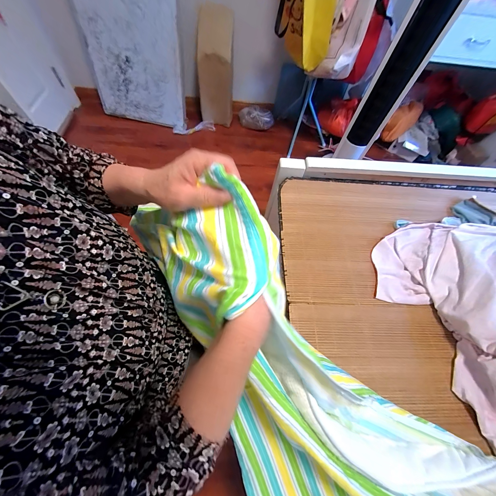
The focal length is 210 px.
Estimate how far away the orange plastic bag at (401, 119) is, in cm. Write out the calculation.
Edges: (382, 140), (420, 102)
True size ≈ 36.8 cm
Size in pixels = √((420 − 382)² + (140 − 102)²) = 54 px
Distance = focal length × true size ÷ size in pixels = 210 × 36.8 ÷ 54 = 143.1 cm
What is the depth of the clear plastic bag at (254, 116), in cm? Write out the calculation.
Edges: (239, 117), (273, 117)
True size ≈ 25.6 cm
Size in pixels = 273 − 239 = 34 px
Distance = focal length × true size ÷ size in pixels = 210 × 25.6 ÷ 34 = 158.1 cm
